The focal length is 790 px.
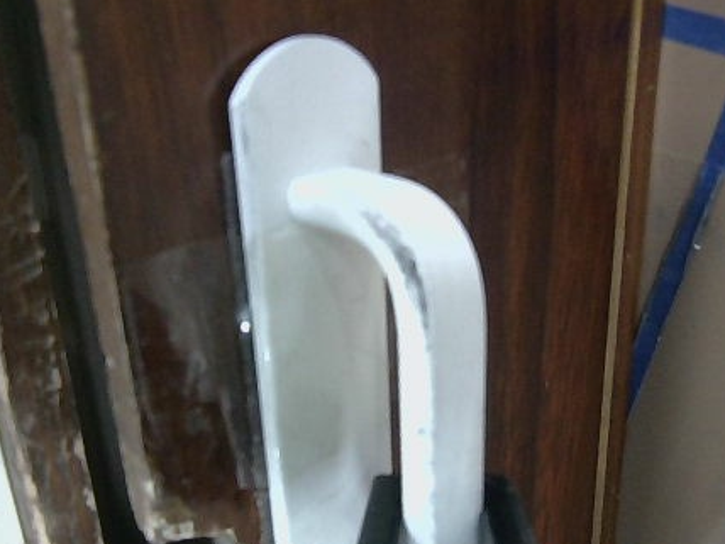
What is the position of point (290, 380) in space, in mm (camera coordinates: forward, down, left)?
(135, 19, 12)

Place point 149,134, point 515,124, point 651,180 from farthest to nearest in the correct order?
point 651,180 > point 515,124 > point 149,134

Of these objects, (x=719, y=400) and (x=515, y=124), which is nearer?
(x=515, y=124)

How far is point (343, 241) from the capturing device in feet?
0.442

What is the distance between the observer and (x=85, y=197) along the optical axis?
116 mm

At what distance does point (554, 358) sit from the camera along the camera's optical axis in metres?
0.249

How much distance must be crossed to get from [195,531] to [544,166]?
141mm

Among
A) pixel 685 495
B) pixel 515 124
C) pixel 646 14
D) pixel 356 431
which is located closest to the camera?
pixel 356 431

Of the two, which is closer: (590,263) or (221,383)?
(221,383)

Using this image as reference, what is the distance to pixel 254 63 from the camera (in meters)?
0.123

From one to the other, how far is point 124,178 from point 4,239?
0.031m

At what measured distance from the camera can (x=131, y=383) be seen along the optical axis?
124 mm

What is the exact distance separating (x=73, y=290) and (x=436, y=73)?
80 millimetres

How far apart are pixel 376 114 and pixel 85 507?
9.2 cm

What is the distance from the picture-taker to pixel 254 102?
0.398 feet

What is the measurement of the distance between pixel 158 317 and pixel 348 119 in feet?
0.146

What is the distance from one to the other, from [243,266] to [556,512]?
0.614 feet

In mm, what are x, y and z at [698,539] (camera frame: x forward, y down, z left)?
(280, 97, -122)

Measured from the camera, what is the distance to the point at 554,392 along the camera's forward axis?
253mm

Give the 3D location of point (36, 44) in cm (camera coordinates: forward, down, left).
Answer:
(12.9, -3.6, 5.2)

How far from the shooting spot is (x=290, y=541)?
14.6cm

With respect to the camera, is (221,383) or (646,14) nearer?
(221,383)

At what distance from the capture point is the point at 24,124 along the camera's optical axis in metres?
0.131
